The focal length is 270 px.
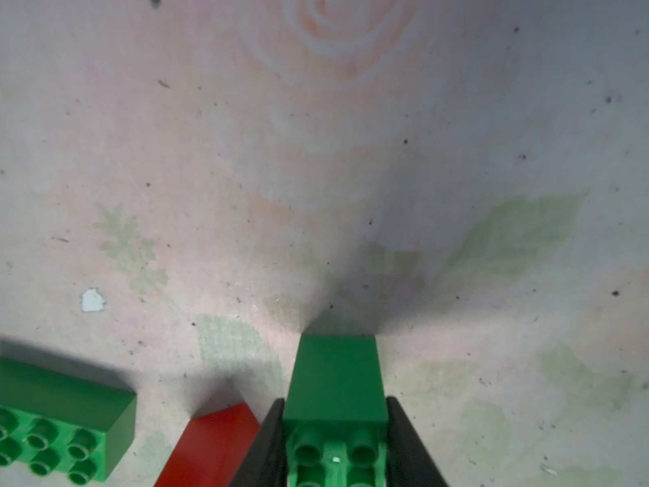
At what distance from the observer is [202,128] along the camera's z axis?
0.095 meters

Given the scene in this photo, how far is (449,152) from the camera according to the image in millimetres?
92

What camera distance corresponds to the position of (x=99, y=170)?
0.101m

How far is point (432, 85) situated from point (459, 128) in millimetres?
15

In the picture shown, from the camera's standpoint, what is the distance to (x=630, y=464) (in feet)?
0.424

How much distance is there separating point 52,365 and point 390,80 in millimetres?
184

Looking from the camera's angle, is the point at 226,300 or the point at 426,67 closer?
the point at 426,67

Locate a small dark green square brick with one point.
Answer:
(335, 370)

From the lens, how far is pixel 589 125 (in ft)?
0.287

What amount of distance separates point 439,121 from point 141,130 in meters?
0.101

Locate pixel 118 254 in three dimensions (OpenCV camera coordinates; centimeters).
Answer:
(-8.2, 0.4, 11.0)

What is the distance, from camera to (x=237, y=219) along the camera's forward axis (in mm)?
103

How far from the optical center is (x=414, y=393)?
0.123 metres

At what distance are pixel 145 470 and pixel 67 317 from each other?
0.091 meters

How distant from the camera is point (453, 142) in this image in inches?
3.60

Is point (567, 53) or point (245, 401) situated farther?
point (245, 401)

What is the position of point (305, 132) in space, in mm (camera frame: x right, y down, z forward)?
(-6, -35, 93)

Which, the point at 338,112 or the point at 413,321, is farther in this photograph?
the point at 413,321
